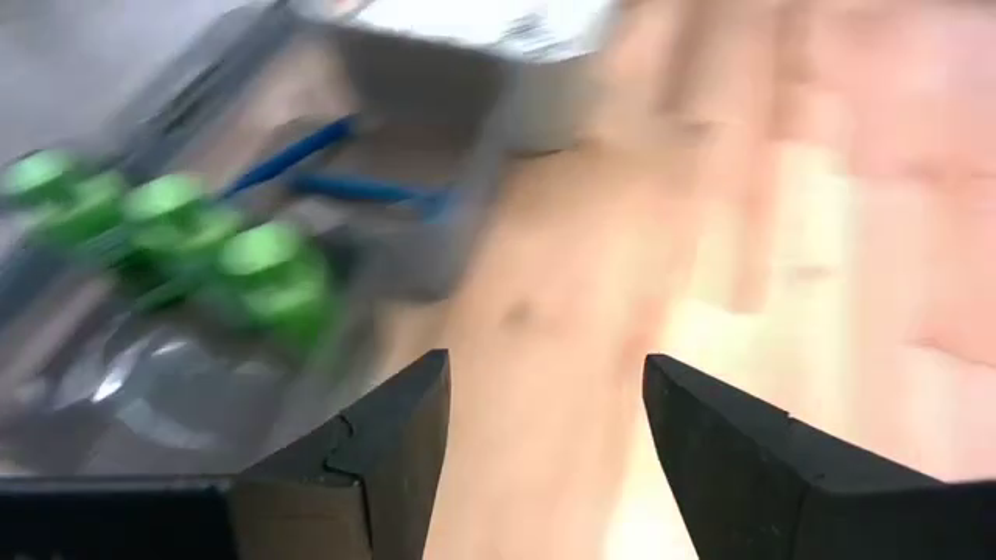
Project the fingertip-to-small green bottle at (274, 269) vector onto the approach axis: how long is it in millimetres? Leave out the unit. 87
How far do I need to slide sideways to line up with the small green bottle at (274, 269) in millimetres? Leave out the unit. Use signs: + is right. -98
